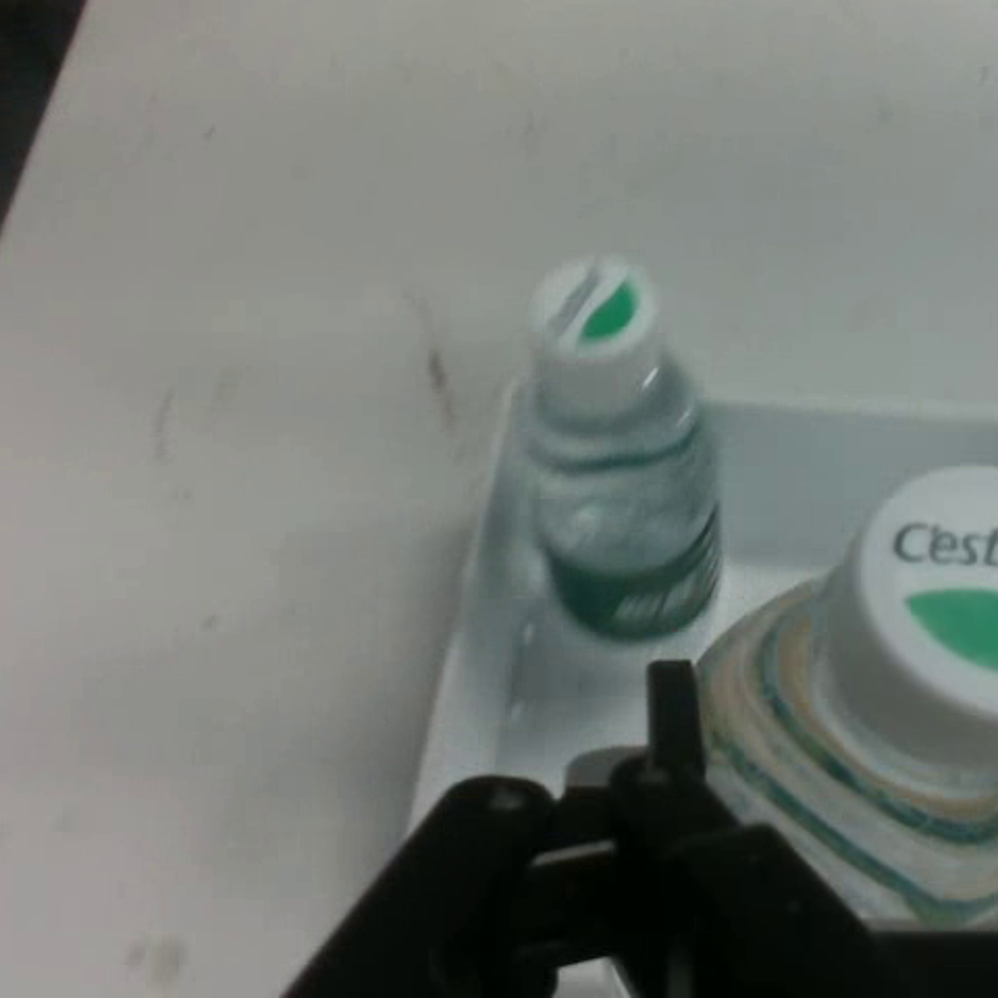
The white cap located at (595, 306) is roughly 29 mm across.
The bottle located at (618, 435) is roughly 51 mm across.
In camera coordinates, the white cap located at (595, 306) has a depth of 302 mm.
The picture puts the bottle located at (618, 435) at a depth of 324 mm.
